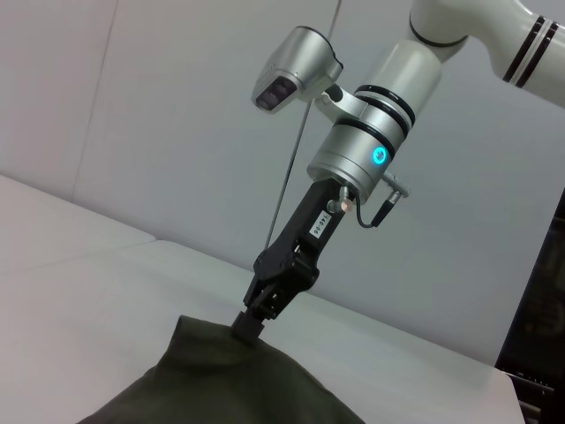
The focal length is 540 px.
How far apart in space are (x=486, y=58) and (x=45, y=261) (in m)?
0.633

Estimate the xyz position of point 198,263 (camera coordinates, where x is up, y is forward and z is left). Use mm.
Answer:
(-74, 823, 120)

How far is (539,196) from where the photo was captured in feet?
2.426

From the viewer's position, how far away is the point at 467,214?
76.5 cm

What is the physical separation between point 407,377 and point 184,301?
27.9cm

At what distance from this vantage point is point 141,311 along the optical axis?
1.939ft

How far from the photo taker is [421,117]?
2.532ft

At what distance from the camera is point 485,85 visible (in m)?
0.746

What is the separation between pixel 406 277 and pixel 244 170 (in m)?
0.300

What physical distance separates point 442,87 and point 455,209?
0.571 feet

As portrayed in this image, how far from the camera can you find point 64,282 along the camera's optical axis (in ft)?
1.999

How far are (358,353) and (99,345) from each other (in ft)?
1.024

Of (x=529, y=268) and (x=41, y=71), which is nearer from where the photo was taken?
(x=529, y=268)

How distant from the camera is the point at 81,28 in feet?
3.023

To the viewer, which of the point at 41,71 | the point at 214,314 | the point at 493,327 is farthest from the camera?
the point at 41,71

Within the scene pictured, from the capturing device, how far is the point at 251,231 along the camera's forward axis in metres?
0.863

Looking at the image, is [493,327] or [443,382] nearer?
[443,382]

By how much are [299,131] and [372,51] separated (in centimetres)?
15.5

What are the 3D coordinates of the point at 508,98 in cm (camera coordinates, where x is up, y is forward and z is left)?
(15.9, 74.0, -31.6)

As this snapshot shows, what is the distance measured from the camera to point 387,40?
776mm

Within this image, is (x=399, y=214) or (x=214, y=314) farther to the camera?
(x=399, y=214)

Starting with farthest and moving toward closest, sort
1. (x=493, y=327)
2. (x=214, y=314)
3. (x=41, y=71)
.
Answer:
(x=41, y=71), (x=493, y=327), (x=214, y=314)

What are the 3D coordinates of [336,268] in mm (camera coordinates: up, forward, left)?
(-81, 826, -92)
